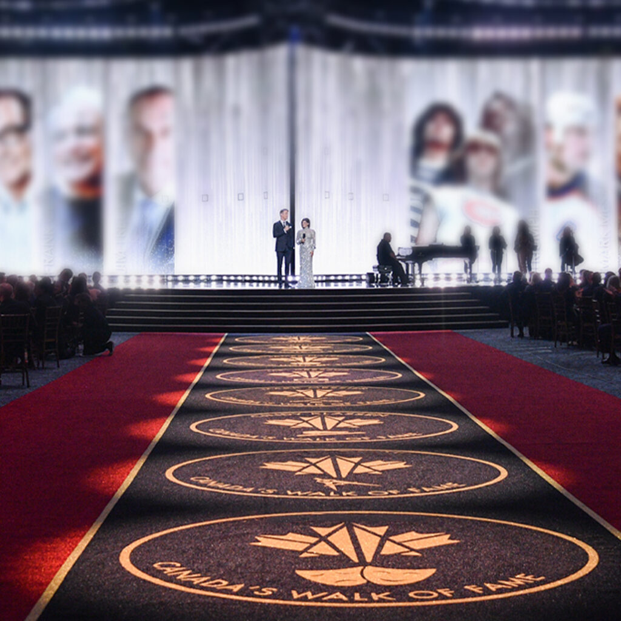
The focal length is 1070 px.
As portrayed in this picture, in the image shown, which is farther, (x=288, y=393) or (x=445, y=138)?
(x=445, y=138)

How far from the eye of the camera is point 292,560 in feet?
17.3

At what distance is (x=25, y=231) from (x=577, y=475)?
29104 mm

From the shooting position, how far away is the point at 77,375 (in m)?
13.6

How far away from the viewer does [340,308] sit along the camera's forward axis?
22281 mm

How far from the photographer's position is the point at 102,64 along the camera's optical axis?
34531 millimetres

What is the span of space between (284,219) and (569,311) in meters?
8.61

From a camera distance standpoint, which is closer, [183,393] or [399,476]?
[399,476]

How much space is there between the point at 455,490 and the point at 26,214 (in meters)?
29.2

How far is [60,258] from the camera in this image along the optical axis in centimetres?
3394

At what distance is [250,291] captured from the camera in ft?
75.0

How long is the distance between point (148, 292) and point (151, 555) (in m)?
18.8

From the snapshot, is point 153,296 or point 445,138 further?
point 445,138

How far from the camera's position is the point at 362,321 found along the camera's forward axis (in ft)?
71.2

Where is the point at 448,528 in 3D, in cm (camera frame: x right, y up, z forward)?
(76, -119, 587)

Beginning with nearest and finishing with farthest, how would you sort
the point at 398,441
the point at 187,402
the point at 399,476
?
1. the point at 399,476
2. the point at 398,441
3. the point at 187,402

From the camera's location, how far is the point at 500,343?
18.4 meters

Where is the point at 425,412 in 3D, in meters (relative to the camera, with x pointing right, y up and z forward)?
(1.11, -0.99, 10.36)

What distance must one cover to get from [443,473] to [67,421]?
4001 millimetres

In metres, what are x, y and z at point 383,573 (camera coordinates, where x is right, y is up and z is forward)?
(0.34, -1.23, 5.03)

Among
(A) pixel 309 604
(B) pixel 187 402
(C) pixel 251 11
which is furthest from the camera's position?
(C) pixel 251 11

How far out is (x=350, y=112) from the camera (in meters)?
33.4

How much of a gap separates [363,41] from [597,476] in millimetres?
26819
